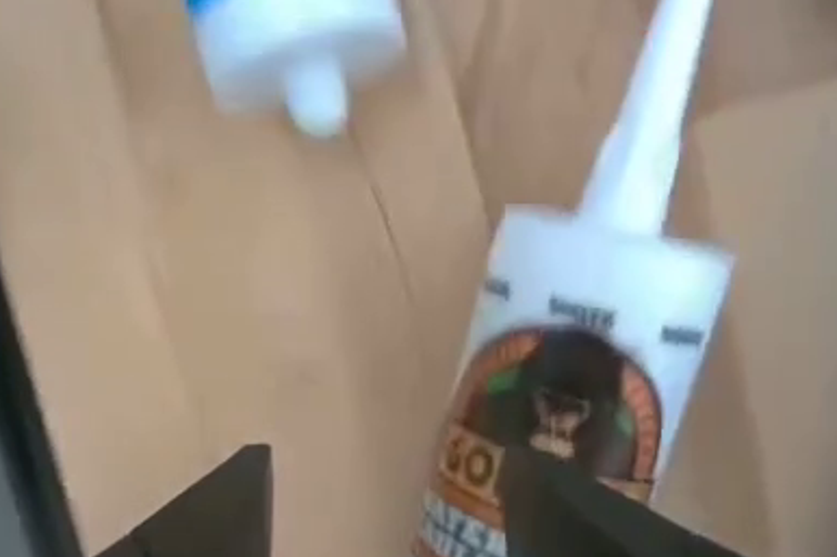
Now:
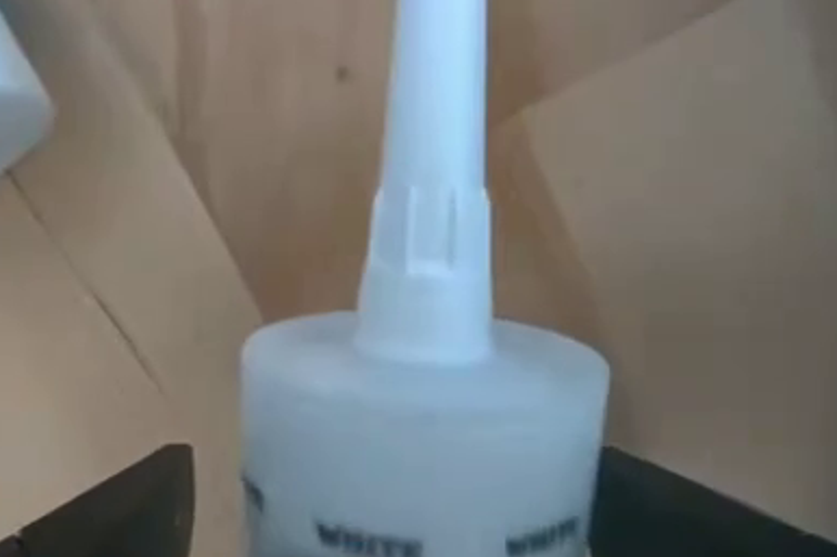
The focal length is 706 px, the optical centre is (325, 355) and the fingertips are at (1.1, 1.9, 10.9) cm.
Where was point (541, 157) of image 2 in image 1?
[705, 154]
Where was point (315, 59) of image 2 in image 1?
[566, 62]
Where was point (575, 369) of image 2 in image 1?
[714, 251]
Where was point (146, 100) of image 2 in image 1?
[448, 76]
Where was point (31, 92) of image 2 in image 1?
[398, 37]
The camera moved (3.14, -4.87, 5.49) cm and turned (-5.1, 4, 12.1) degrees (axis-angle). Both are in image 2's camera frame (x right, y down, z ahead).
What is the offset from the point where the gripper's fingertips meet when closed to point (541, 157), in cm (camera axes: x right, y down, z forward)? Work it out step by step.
Match in image 1: (705, 154)
Lens distortion: small
With the camera's turn undone = (705, 154) rotated by (5.1, -4, -12.1) degrees = (599, 21)
Disparity in y = 21 − 157 = -136 px
Pixels from centre = 21 − 355 = -334 px
Depth = (focal length × move down − pixels from centre × move ahead) ÷ disparity = (706 × (-4.87) − (-334) × 5.49) ÷ (-136) = (-3438.22 − (-1833.66)) ÷ (-136) = -1604.56 ÷ (-136) = 11.8 cm
Right of the camera = (x − centre x) × depth ÷ focal length = (541 − 325) × 11.8 ÷ 706 = 3.6 cm
Down from the camera = (y − centre y) × depth ÷ focal length = (157 − 355) × 11.8 ÷ 706 = -3.3 cm
Offset = (right, down, depth) − fingertips = (3.6, -3.3, 11.8) − (1.1, 1.9, 10.9) = (2.5, -5.2, 0.9) cm
Would closing now pinch that exact spot? no
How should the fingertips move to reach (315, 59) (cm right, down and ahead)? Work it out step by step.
Match in image 1: (566, 62)
Lens distortion: small
With the camera's turn undone = (566, 62) rotated by (5.1, -4, -12.1) degrees = (447, -49)
Disparity in x = 447 − 315 = 132 px
Pixels from centre = 447 − 325 = 122 px
Depth = (focal length × move right − pixels from centre × move ahead) ÷ disparity = (706 × 3.14 − 122 × 5.49) ÷ 132 = (2216.84 − 669.78) ÷ 132 = 1547.06 ÷ 132 = 11.7 cm
Right of the camera = (x − centre x) × depth ÷ focal length = (315 − 325) × 11.7 ÷ 706 = -0.2 cm
Down from the camera = (y − centre y) × depth ÷ focal length = (59 − 355) × 11.7 ÷ 706 = -4.9 cm
Offset = (right, down, depth) − fingertips = (-0.2, -4.9, 11.7) − (1.1, 1.9, 10.9) = (-1.3, -6.8, 0.8) cm
Would closing now pinch that exact spot? no
